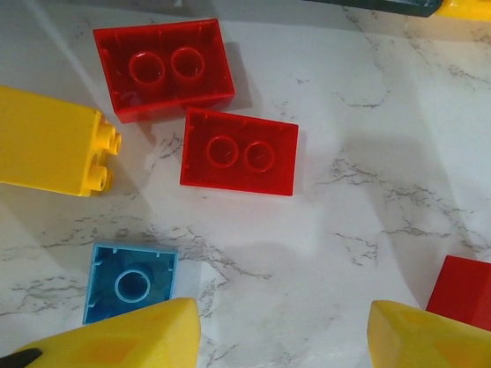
Q: Suppose the image is a map with north at the bottom. Is the blue lego at (132, 277) north of the red lego at (165, 68)?
A: yes
Q: Left or right: which direction should I push the blue lego at (132, 277) to widen its gap from the photo's centre line?
A: left
Q: Looking through the back of a transparency of this image, is the red lego at (165, 68) on the left or right of the yellow lego at (55, 141)?
A: left
Q: If the blue lego at (132, 277) is going to bump into the yellow lego at (55, 141) by moving sideways, it has to move which way in the picture, right or left?
A: left
Q: Which side of centre would the red lego at (165, 68) appear on in a copy of this photo wrongly mirrored left-to-right twice, right or left?
A: left
